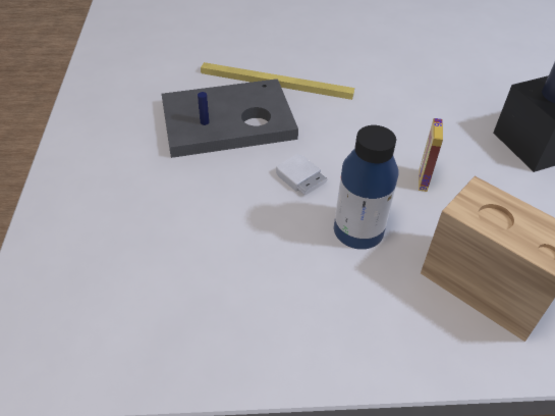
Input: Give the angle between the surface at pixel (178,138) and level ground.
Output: 0 degrees
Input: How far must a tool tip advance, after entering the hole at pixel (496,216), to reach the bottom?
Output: 0.005 metres
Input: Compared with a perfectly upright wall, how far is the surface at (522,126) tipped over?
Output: 0 degrees
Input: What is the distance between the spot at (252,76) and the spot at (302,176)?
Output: 0.178 metres
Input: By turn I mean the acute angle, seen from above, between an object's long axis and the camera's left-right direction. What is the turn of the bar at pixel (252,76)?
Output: 15 degrees
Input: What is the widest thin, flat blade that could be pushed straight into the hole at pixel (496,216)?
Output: 0.025 metres
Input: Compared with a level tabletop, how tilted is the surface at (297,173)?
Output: 0 degrees
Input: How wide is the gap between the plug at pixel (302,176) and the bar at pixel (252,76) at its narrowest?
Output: 0.117 metres
